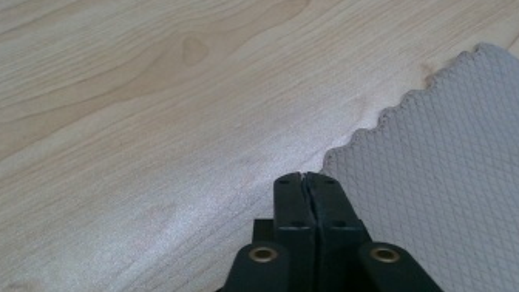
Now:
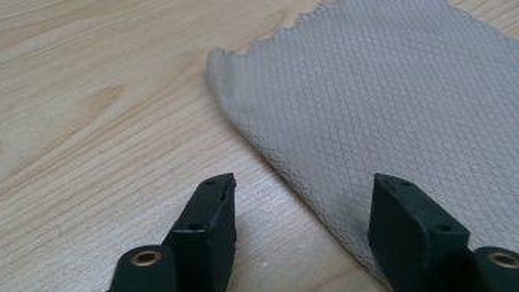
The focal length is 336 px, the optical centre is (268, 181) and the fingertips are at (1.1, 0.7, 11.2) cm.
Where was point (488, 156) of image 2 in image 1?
out of view
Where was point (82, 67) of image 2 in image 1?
[125, 174]
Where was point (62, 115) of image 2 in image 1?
[104, 243]
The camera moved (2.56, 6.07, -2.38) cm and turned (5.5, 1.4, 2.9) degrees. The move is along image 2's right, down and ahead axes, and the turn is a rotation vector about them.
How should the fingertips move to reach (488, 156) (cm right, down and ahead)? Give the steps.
Same point in image 1: out of view, so can't triangulate
Depth by eye ≈ 12.2 cm
Right of the camera = (x - centre x) × depth / focal length = (488 - 268) × 12.2 / 336 = 8.0 cm
Down from the camera = (y - centre y) × depth / focal length = (156 - 181) × 12.2 / 336 = -0.9 cm
Offset = (right, down, depth) - fingertips = (8.0, -0.9, 12.2) - (1.1, 0.7, 11.2) = (6.9, -1.6, 1.0) cm
If I closed now, would that point be between the fingertips? no
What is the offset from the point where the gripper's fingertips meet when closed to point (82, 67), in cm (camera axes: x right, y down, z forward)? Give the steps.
Same point in image 1: (125, 174)
Lens distortion: small
Corrected for the turn = (125, 174) rotated by (-5.5, -1.4, -2.9) degrees = (115, 214)
Shift in y = 214 - 67 = 147 px
Pixels from centre = 214 - 181 = 33 px
Depth = (focal length × move down - pixels from centre × move ahead) / shift = (336 × 6.07 - 33 × (-2.38)) / 147 = (2039.52 - (-78.54)) / 147 = 2118.06 / 147 = 14.4 cm
Right of the camera ≈ -8.1 cm
Down from the camera ≈ -5.0 cm
Offset = (right, down, depth) - fingertips = (-8.1, -5.0, 14.4) - (1.1, 0.7, 11.2) = (-9.2, -5.7, 3.2) cm
If I closed now, would that point be between the fingertips? no
